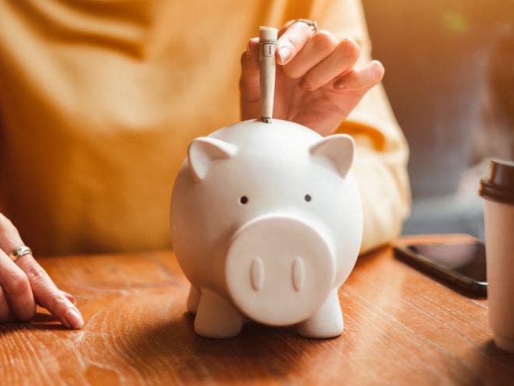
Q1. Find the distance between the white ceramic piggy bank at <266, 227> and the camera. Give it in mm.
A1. 645 mm, roughly.

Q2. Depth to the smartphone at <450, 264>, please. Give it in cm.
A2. I'd estimate 87.2 cm.

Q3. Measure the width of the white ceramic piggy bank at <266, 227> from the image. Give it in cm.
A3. I'd say 12.7 cm.

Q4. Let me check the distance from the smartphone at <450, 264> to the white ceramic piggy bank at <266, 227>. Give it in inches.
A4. Straight line: 11.4 in.

